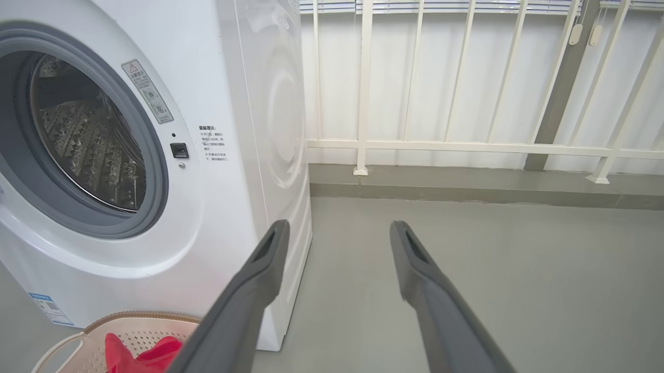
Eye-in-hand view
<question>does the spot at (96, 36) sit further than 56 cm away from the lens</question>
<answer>no</answer>
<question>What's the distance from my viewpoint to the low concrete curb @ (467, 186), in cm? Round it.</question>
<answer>107 cm</answer>
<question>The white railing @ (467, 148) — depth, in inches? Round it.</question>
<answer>43 in</answer>
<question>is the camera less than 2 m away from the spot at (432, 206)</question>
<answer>yes</answer>
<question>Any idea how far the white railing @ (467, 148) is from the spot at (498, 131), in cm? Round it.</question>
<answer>19 cm</answer>
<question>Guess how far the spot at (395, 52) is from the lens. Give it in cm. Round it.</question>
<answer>103 cm</answer>
